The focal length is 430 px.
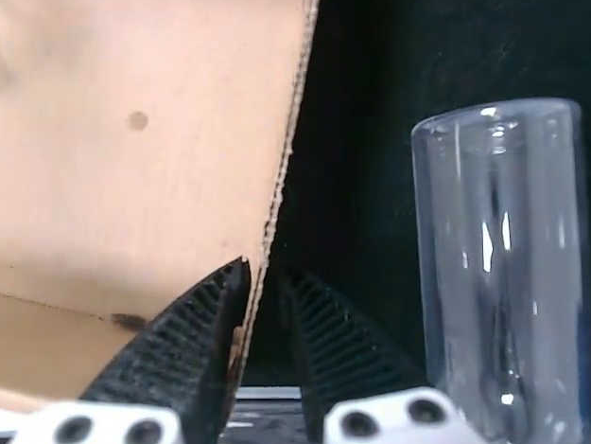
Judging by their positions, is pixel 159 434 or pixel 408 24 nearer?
pixel 159 434

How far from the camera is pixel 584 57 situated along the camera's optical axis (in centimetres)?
13.8

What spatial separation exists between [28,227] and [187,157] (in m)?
0.063

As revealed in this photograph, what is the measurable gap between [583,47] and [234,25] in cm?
11.5

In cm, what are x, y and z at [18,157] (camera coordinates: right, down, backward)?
(-10.1, -2.3, -15.5)

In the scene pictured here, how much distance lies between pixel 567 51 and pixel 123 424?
0.161m

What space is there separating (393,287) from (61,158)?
0.408 ft

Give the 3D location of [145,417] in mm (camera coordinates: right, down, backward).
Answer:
(-27, 35, -78)

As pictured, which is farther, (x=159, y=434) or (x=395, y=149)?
(x=395, y=149)

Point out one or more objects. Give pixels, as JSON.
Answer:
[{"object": "clear bottle", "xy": [493, 261]}, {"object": "box", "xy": [134, 137]}]

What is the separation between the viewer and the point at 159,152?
6.07 inches

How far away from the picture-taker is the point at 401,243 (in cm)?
14.2

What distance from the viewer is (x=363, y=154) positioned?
14.3cm

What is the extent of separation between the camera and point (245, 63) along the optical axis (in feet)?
0.491

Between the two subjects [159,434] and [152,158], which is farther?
[152,158]

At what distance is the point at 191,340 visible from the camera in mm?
99

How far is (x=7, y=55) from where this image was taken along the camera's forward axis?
15.5 centimetres

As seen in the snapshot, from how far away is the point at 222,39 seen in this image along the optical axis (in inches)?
5.90
